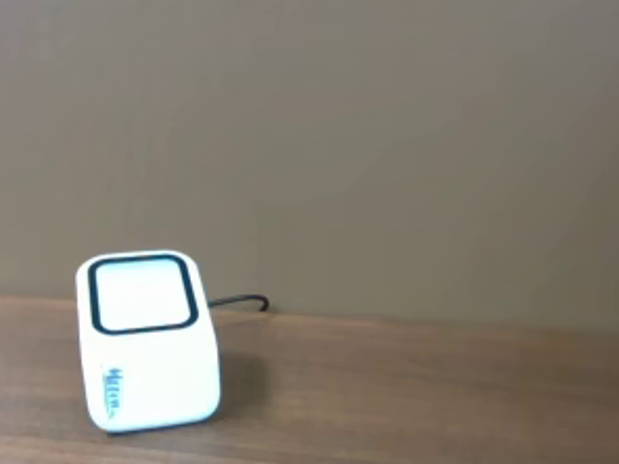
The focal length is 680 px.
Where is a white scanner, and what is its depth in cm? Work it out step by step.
Position in the image: (147, 327)
Opposite edges: (80, 346), (213, 333)
Apparent size = sqrt((213 - 80)^2 + (346 - 333)^2) = 134 px
Physical size ≈ 8.8 cm
Depth = focal length * physical size / apparent size = 680 * 8.8 / 134 = 44.7 cm
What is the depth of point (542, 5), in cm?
49.7
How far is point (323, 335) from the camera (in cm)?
59.8
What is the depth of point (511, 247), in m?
0.582
